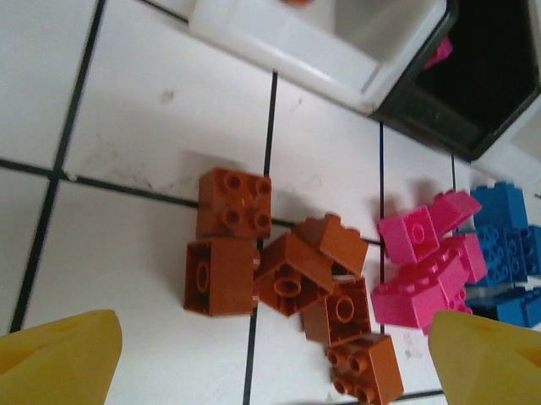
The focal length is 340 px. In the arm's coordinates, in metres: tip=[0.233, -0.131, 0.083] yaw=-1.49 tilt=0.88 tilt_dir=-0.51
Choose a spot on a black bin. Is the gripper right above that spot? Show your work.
Black bin: at (423, 118)
Going straight down, the gripper lands at: (199, 312)
Offset right in the image: about 0.147 m
Offset up in the image: about 0.122 m
Image right, in the arm's axes = (cos(yaw), sin(yaw)) = (cos(-1.49), sin(-1.49)) = (0.081, -0.997)
Image up, in the arm's axes = (-sin(yaw), cos(yaw)) = (0.997, 0.081)
Move = offset right * image right + offset up * image up = 0.147 * (0.081, -0.997) + 0.122 * (0.997, 0.081) = (0.134, -0.137) m
Goal = tip + move = (0.233, -0.131) + (0.134, -0.137) = (0.367, -0.268) m
Length of the move = sqrt(0.134^2 + (-0.137)^2) = 0.192 m
Lined up (within 0.02 m)? 0.192 >= 0.02, so no
